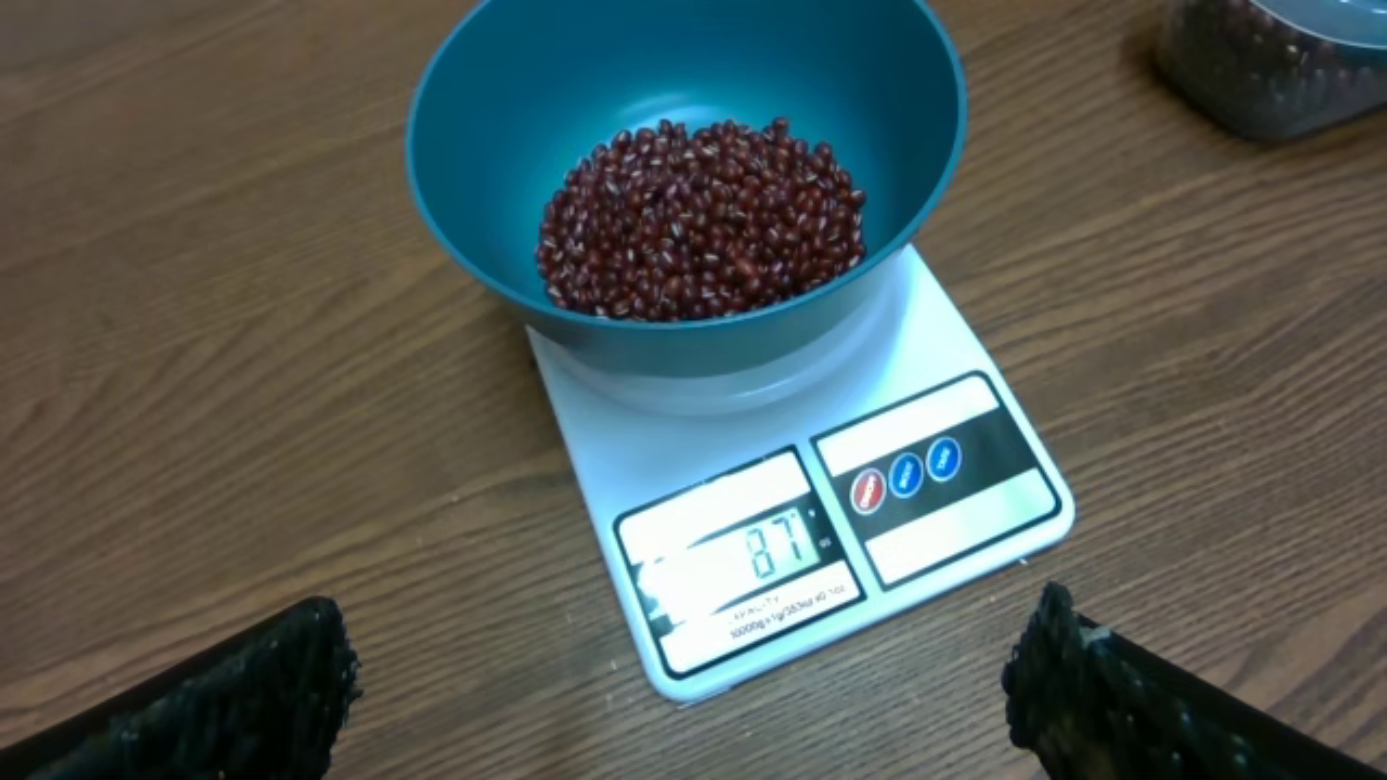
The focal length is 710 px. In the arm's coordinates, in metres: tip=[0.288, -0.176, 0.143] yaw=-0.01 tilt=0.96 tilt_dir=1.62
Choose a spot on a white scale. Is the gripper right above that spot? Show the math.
White scale: at (815, 486)
Spot straight below the gripper: (727, 717)
Offset right in the image ≈ 0.031 m
Offset up in the image ≈ 0.070 m
Image right, in the arm's axes = (cos(yaw), sin(yaw)) = (cos(-0.01), sin(-0.01)) = (1.000, -0.010)
Image up, in the arm's axes = (-sin(yaw), cos(yaw)) = (0.010, 1.000)
Move = offset right × image right + offset up × image up = 0.031 × (1.000, -0.010) + 0.070 × (0.010, 1.000) = (0.032, 0.070) m
Target = tip + move = (0.288, -0.176) + (0.032, 0.070) = (0.320, -0.106) m
Distance to move = √(0.032² + 0.070²) = 0.077 m
Lined up (within 0.02 m)? 0.077 ≥ 0.02, so no
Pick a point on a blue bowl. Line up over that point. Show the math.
Blue bowl: at (555, 72)
Spot straight below the gripper: (727, 717)
Offset right in the image ≈ -0.059 m
Offset up in the image ≈ 0.215 m
Image right, in the arm's axes = (cos(yaw), sin(yaw)) = (cos(-0.01), sin(-0.01)) = (1.000, -0.010)
Image up, in the arm's axes = (-sin(yaw), cos(yaw)) = (0.010, 1.000)
Move = offset right × image right + offset up × image up = -0.059 × (1.000, -0.010) + 0.215 × (0.010, 1.000) = (-0.057, 0.216) m
Target = tip + move = (0.288, -0.176) + (-0.057, 0.216) = (0.231, 0.040) m
Distance to move = √((-0.057)² + 0.216²) = 0.223 m
Lined up already (within 0.02 m)? 0.223 ≥ 0.02, so no
